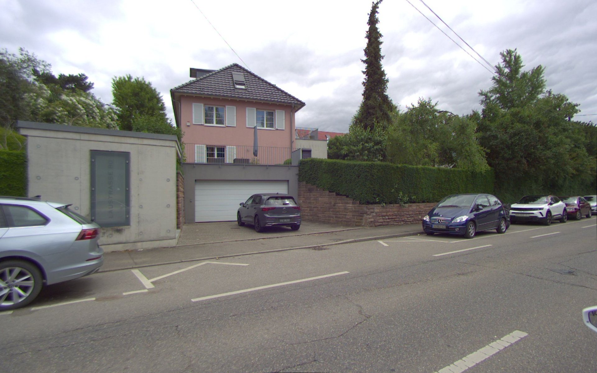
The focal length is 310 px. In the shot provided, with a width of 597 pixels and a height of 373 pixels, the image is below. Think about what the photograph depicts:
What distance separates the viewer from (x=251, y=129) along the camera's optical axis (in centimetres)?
2281

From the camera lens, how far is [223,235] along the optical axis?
10063 mm

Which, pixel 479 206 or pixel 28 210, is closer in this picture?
pixel 28 210

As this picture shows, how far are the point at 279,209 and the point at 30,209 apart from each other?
7659 millimetres

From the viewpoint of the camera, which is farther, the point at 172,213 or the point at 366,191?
the point at 366,191

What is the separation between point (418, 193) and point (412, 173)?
3.45ft

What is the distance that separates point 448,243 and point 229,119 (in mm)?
17491

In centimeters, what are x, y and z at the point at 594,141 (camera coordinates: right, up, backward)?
(2943, 453, -3062)

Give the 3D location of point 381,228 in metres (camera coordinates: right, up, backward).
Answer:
(3.24, -1.53, -12.21)

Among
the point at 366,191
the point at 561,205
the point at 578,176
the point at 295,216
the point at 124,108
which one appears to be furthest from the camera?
the point at 124,108

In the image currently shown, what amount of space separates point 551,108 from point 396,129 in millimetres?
15843

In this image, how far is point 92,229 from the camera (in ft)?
15.7

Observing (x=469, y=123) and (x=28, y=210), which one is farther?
(x=469, y=123)

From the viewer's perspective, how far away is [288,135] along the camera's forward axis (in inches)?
936

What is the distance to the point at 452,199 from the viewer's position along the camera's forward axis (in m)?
13.1

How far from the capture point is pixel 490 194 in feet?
66.3

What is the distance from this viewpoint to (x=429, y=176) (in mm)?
15848

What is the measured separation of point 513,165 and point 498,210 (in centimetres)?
922

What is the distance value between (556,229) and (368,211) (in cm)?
730

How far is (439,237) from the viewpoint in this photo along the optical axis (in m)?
10.5

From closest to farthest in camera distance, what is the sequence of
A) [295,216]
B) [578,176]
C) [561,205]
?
[295,216]
[561,205]
[578,176]

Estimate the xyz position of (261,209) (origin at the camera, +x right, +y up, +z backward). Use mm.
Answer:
(-1449, -749, -11393)

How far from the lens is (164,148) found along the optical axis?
8.52 m
